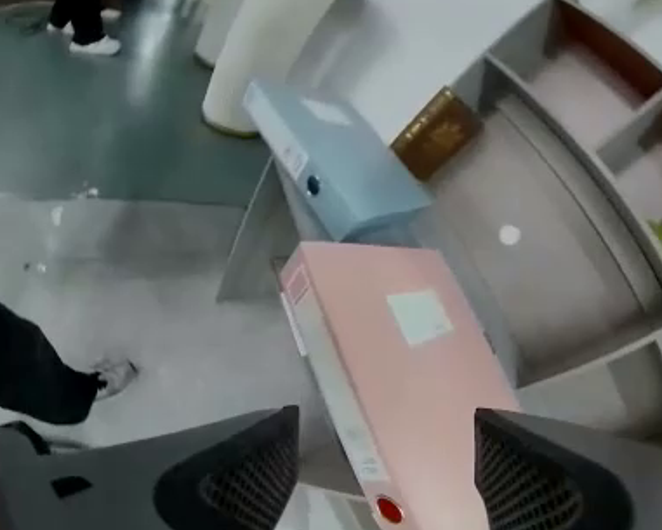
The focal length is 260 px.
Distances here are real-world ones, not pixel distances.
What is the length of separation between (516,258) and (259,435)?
2.024ft

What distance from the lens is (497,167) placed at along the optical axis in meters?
0.526

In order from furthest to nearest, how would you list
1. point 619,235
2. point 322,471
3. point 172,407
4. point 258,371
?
point 258,371 > point 172,407 > point 322,471 > point 619,235

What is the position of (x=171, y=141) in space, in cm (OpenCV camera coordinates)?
(-58.6, -44.2, 87.4)

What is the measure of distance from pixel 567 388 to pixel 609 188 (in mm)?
428

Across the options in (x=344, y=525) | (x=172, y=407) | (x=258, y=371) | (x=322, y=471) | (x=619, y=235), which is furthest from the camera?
(x=258, y=371)

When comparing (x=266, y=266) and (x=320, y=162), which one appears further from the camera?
(x=266, y=266)

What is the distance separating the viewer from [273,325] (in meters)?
0.996

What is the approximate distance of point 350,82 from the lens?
0.981 meters

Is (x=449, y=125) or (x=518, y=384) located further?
(x=449, y=125)

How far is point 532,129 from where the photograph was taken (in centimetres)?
44.4

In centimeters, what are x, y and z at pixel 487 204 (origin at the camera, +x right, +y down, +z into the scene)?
(37.0, -15.5, 55.3)

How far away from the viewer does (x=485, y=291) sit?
21.13 inches

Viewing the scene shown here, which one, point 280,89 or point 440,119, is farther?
point 440,119

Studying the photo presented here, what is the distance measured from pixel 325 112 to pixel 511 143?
429mm

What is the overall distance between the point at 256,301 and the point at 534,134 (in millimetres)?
1025

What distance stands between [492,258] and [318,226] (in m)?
0.443

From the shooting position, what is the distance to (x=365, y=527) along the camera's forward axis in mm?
383

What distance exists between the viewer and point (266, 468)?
0.071 meters

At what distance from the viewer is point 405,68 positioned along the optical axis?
754 mm

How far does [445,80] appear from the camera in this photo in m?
0.637

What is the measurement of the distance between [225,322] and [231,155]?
2.034ft

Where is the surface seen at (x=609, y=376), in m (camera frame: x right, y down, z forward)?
(0.554, 0.223, 0.316)
